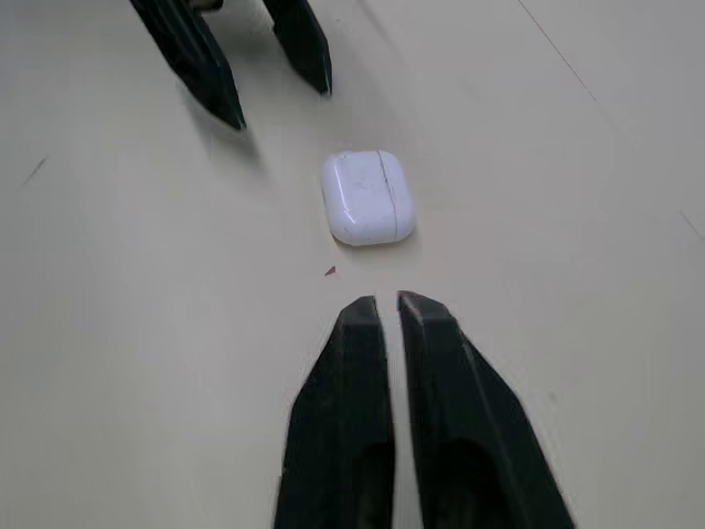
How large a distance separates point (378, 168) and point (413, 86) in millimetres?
92

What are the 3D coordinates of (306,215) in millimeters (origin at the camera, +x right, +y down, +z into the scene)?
(-23, -24, 215)

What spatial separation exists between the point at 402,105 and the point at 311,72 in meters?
0.06

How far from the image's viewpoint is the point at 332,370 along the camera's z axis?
0.07 metres

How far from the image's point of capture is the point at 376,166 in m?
0.21

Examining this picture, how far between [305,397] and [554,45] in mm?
356

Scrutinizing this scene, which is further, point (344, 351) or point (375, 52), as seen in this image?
point (375, 52)

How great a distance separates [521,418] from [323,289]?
0.14 meters

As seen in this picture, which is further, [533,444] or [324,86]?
[324,86]

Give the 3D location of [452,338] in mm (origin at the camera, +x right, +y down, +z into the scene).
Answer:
(17, 13, 75)

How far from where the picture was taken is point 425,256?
21.6 centimetres

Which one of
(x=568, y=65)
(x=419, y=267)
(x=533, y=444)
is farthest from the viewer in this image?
(x=568, y=65)

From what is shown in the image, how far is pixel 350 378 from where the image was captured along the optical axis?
0.07 meters

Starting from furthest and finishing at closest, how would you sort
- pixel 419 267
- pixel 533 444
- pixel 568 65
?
pixel 568 65 > pixel 419 267 > pixel 533 444

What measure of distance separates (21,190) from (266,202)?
11.4 centimetres

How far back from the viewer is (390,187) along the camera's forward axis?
206 mm

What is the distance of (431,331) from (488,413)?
0.058 ft

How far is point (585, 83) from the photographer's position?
0.31 m

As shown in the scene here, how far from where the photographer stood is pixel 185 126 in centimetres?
23.0

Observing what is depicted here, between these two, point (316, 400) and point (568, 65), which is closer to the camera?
point (316, 400)

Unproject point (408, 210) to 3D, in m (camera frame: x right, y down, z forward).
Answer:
(0.027, -0.025, 0.204)

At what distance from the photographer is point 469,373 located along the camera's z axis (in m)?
0.07

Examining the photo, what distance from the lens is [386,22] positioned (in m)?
0.29
